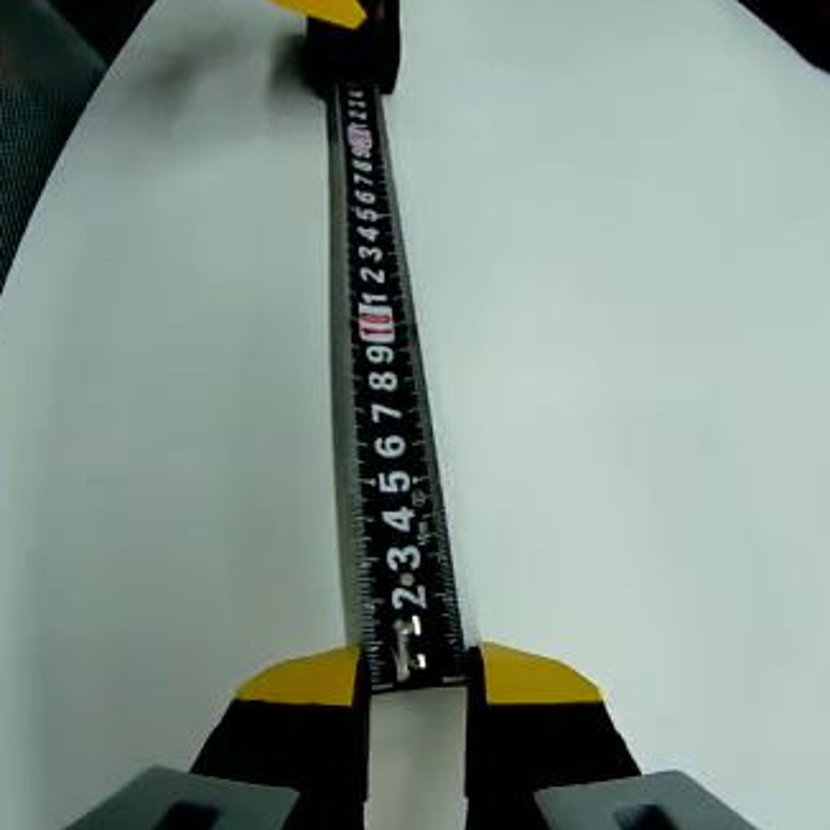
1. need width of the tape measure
24 millimetres
